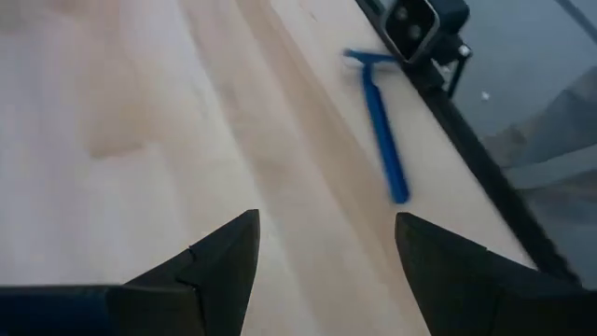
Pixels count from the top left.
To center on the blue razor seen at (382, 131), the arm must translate right.
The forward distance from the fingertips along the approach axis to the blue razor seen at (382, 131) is 120 mm.
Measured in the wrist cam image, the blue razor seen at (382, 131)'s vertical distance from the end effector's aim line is 7 mm up.
